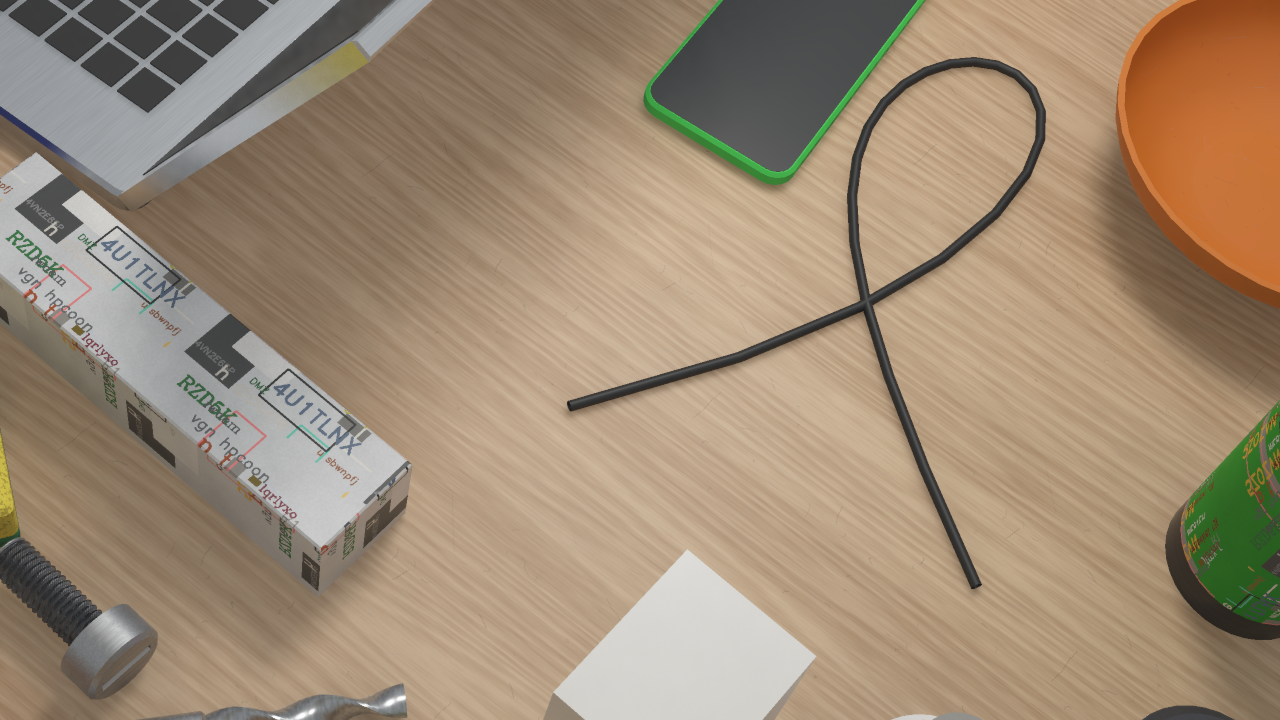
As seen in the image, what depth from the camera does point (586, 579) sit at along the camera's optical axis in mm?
700

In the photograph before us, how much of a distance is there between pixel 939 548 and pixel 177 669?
0.938ft

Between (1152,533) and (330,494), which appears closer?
(330,494)

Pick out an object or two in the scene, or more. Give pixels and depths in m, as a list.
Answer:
- bolt (79,622): 0.637 m

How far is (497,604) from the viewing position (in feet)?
2.262

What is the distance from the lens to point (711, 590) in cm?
63.6

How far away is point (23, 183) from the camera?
0.698 metres

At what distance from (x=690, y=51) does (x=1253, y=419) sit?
0.283 meters

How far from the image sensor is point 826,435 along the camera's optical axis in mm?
750

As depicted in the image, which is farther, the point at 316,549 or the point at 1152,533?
the point at 1152,533

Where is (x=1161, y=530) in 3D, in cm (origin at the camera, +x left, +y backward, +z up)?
(-20.6, -75.4, -6.7)

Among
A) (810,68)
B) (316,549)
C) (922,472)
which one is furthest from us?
(810,68)

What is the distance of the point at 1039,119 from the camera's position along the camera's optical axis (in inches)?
33.36

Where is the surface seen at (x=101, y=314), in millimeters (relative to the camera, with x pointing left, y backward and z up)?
(190, -676, 16)

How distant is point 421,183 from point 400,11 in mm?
203

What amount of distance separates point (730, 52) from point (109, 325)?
301mm

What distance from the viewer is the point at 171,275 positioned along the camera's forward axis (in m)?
0.689

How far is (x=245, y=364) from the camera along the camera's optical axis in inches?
26.61
